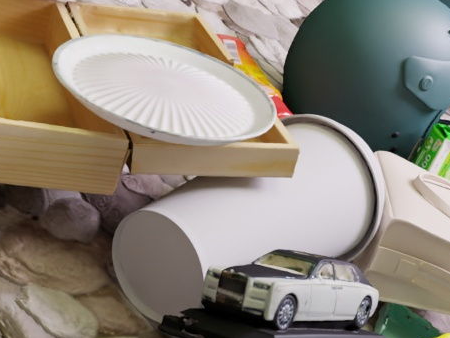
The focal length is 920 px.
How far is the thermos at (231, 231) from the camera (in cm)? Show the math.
Opposite edges: (111, 259), (381, 170)
Actual span across the line of sight: about 21.7 cm
Span in the image = sqrt((381 - 111)^2 + (259 - 170)^2) = 284 px
Depth = focal length * actual span / span in the image = 920 * 21.7 / 284 = 70.3 cm
